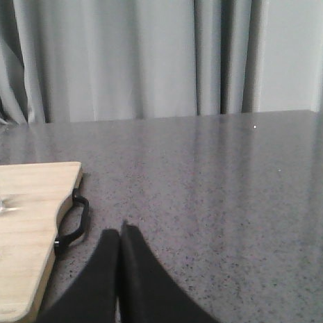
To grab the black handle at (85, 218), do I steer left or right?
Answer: Left
